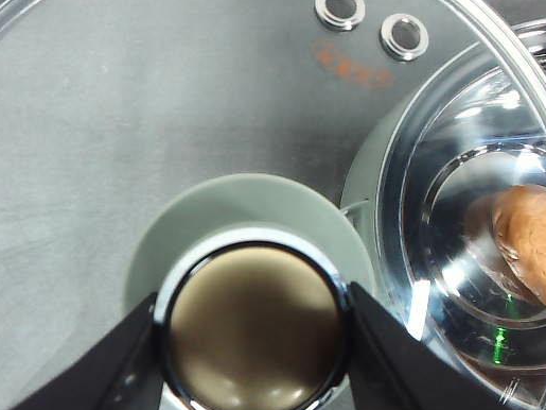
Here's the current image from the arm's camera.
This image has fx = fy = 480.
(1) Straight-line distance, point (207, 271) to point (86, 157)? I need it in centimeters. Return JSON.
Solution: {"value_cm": 36.0}
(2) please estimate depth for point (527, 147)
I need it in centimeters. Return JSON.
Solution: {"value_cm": 36.7}
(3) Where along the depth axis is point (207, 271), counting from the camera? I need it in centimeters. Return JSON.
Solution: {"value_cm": 9.5}
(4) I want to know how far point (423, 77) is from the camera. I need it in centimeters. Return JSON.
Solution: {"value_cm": 42.2}
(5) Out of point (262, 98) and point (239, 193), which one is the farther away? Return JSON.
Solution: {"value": "point (262, 98)"}
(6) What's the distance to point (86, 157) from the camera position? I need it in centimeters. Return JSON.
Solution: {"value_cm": 41.8}
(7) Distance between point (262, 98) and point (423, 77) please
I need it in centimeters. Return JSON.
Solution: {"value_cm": 14.2}
